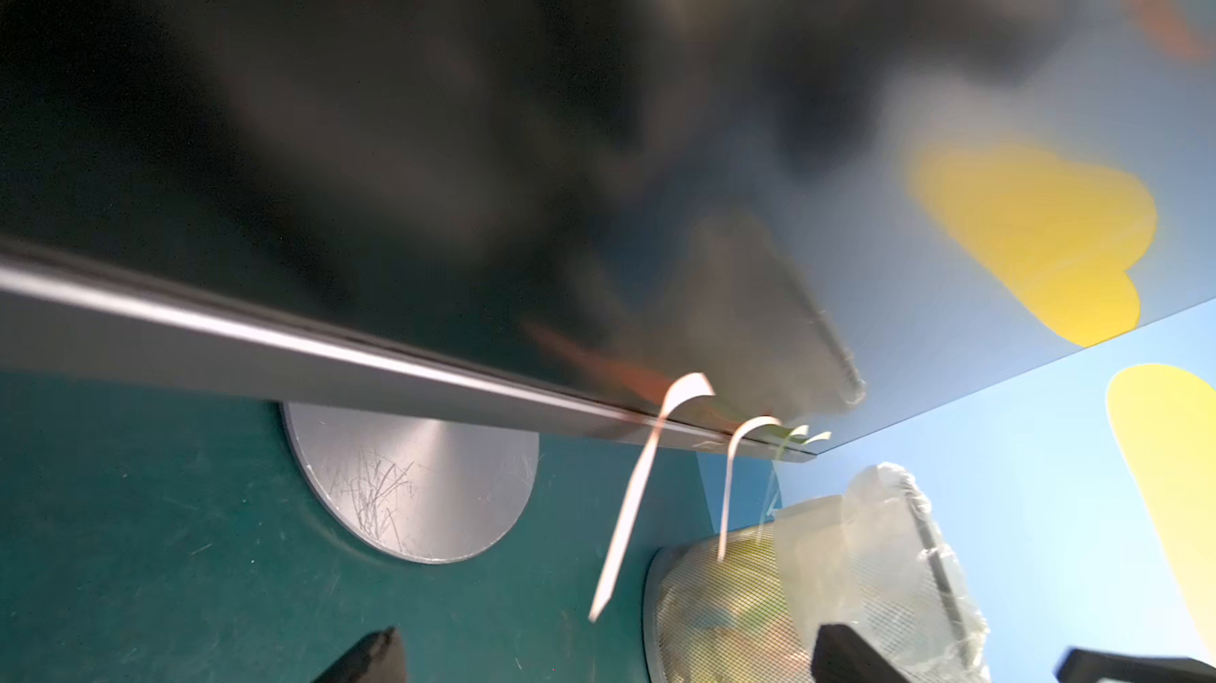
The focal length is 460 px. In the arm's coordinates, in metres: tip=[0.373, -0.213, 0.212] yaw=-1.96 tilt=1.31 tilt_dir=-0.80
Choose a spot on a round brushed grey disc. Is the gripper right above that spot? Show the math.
Round brushed grey disc: at (428, 486)
Going straight down, the gripper lands at: (207, 669)
Offset right in the picture ≈ 0.073 m
Offset up in the picture ≈ 0.094 m
Picture right, in the arm's axes = (cos(yaw), sin(yaw)) = (cos(-1.96), sin(-1.96)) = (-0.379, -0.925)
Picture up, in the arm's axes = (-sin(yaw), cos(yaw)) = (0.925, -0.379)
Move = offset right × picture right + offset up × picture up = 0.073 × (-0.379, -0.925) + 0.094 × (0.925, -0.379) = (0.059, -0.103) m
Goal = tip + move = (0.373, -0.213) + (0.059, -0.103) = (0.432, -0.316) m
Length of the move = √(0.059² + (-0.103)²) = 0.119 m
Lined up (within 0.02 m)? 0.119 ≥ 0.02, so no
